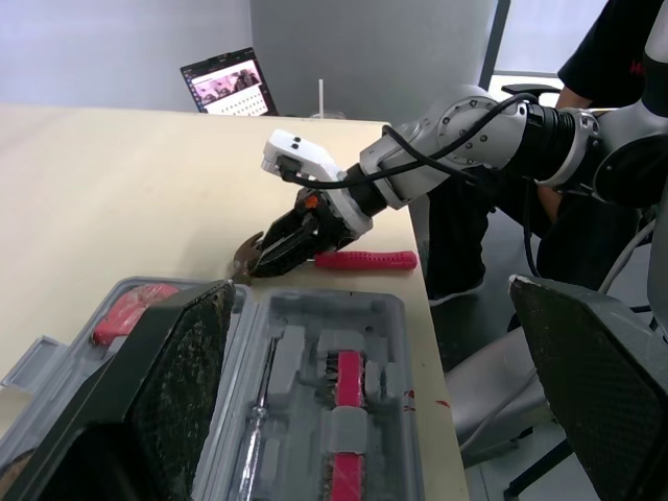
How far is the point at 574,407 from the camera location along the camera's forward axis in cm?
7.8

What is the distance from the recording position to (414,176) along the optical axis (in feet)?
1.073

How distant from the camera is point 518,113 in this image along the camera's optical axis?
0.984ft

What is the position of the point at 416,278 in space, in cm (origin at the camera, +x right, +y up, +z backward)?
(7.5, -2.5, -38.9)

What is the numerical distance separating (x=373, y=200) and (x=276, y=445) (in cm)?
19.8

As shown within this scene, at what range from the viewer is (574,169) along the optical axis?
310 millimetres

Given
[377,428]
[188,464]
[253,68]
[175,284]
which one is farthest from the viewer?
[253,68]

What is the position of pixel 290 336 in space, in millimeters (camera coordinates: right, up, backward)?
(-35, -64, -309)

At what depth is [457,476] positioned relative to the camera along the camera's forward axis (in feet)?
0.811

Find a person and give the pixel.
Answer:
(615, 52)

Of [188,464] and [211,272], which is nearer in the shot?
[188,464]

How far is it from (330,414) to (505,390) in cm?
24.2

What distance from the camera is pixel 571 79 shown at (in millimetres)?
841

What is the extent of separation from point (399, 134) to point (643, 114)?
0.164 meters

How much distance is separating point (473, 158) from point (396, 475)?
22.6 cm

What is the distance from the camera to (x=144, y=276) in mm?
362

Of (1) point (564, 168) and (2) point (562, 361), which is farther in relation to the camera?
(1) point (564, 168)

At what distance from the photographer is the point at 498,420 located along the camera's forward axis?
0.421 meters
